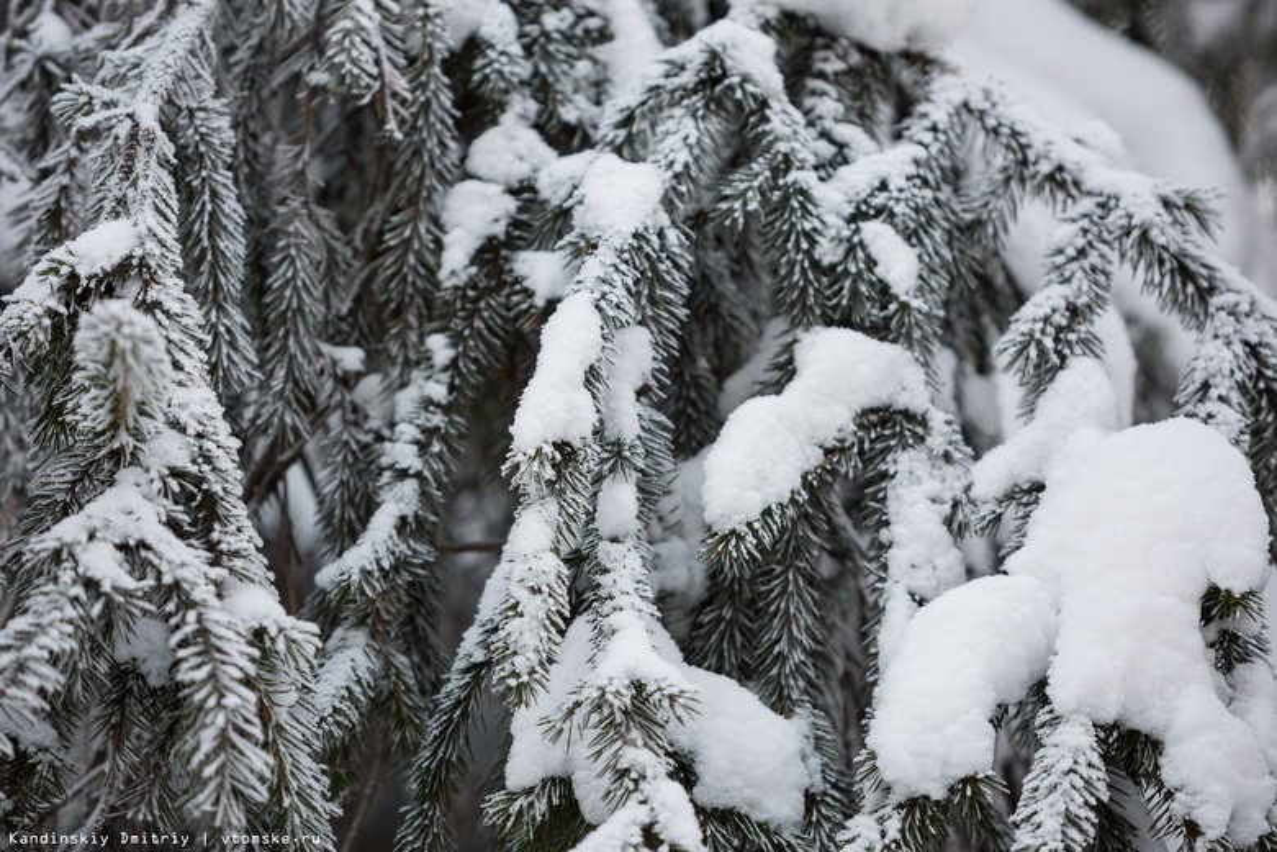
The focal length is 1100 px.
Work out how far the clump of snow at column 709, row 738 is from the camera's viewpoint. 49.2 cm
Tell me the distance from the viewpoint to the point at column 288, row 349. 61.1 cm
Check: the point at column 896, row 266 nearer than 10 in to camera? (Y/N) N
